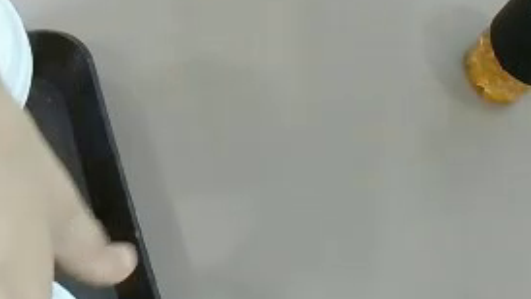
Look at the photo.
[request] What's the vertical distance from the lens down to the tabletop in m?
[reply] 0.40
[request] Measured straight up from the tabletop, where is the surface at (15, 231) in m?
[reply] 0.21
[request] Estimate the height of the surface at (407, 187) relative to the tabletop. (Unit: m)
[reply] 0.00
